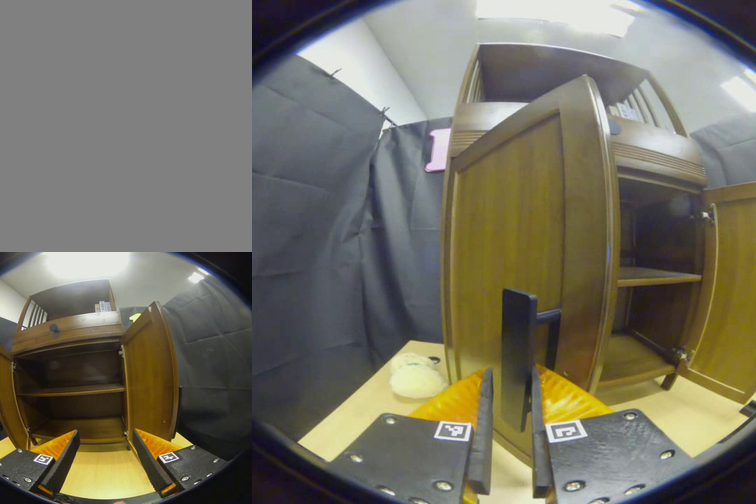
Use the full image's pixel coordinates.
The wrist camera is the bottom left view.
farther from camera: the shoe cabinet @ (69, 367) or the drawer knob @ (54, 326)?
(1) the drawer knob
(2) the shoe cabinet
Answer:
2
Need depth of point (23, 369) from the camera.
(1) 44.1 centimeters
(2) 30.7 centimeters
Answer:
1
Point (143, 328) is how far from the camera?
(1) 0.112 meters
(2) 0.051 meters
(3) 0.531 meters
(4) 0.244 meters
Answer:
4
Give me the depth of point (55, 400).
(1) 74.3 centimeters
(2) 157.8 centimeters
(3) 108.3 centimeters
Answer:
1
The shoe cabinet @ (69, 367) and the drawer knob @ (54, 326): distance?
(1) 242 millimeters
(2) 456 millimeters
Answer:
2
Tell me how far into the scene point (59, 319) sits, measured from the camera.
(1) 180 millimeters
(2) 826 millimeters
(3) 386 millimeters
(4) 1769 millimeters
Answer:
3
